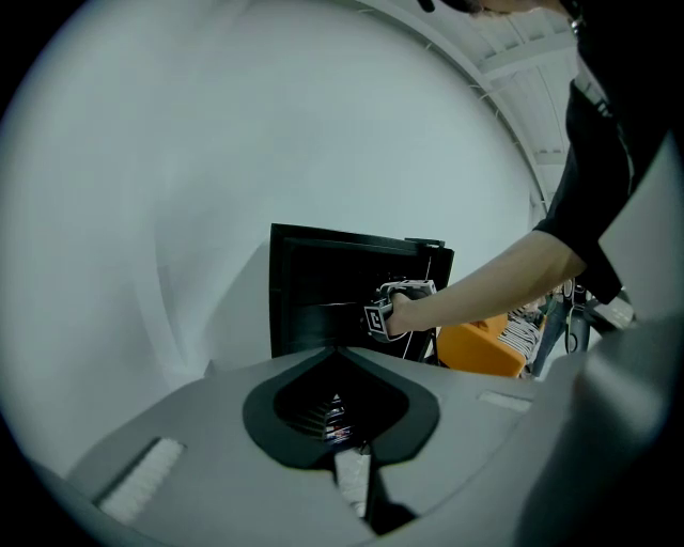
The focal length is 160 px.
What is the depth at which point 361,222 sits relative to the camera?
70.9 cm

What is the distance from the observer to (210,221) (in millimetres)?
490

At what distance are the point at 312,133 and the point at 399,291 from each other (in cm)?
69.5

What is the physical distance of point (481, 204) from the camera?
103.3 centimetres

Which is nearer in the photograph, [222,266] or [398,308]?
[398,308]

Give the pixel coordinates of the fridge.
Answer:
[320,287]

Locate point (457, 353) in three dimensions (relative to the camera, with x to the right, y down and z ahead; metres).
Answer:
(0.916, 0.640, 1.018)

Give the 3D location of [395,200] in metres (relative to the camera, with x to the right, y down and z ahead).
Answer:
(0.276, -0.355, 0.744)

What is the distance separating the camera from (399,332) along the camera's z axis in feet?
0.938

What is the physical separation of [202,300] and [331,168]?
0.766m

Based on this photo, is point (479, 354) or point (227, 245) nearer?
point (227, 245)

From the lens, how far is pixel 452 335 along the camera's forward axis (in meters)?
1.074

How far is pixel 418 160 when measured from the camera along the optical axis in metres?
0.740

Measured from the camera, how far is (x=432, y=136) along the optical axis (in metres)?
0.737

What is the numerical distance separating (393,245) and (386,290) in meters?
0.105

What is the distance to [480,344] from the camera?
87.1 cm

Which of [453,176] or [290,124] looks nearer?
[290,124]

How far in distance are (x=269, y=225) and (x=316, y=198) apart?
21.8 cm
